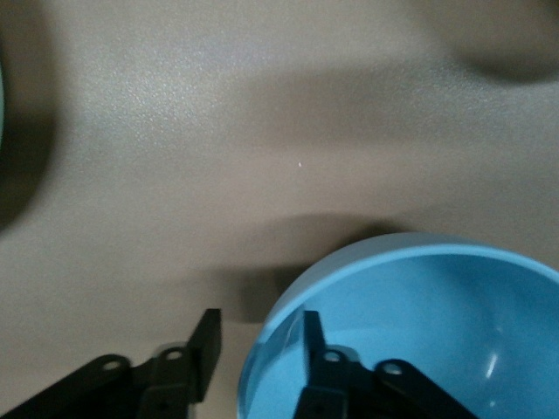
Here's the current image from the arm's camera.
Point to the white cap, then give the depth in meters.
white cap not visible
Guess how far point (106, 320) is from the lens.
about 0.182 m
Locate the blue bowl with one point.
(419, 324)
